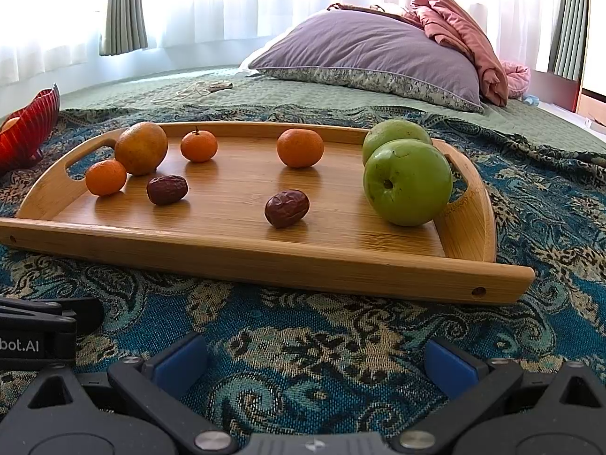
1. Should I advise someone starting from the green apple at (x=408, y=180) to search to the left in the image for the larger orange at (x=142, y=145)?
Yes
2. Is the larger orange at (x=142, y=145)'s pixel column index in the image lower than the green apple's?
Yes
